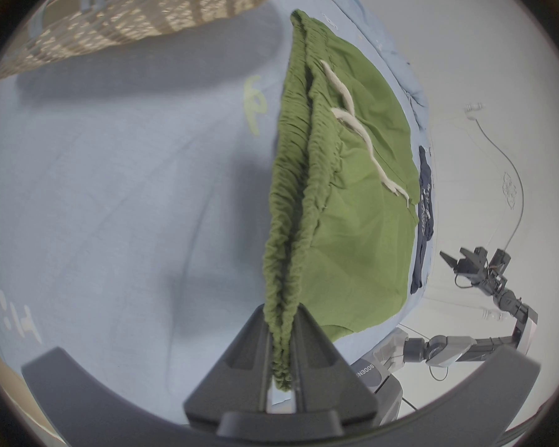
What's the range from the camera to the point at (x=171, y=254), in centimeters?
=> It's roughly 7.9cm from the lens.
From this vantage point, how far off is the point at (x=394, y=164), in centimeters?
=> Depth: 21.3cm.
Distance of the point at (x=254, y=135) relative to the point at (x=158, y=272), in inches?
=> approx 4.3in
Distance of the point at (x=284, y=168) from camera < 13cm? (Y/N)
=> Y
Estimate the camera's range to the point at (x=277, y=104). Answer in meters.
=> Approximately 0.116m.
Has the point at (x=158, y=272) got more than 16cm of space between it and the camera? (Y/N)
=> N
